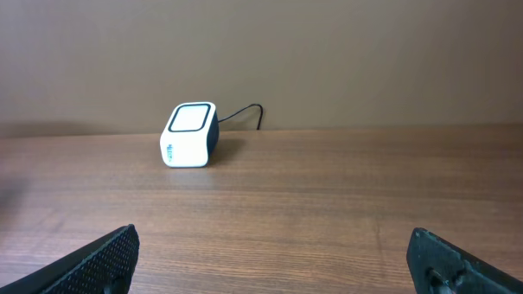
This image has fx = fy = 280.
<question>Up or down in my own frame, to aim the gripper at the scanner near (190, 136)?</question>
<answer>It's down in the gripper's frame.</answer>
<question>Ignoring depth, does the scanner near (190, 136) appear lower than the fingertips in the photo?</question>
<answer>No.</answer>
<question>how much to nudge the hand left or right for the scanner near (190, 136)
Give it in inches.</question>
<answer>Close to 6.0 inches left.</answer>
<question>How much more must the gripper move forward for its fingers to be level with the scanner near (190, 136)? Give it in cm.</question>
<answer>The scanner near (190, 136): 38.7 centimeters.</answer>
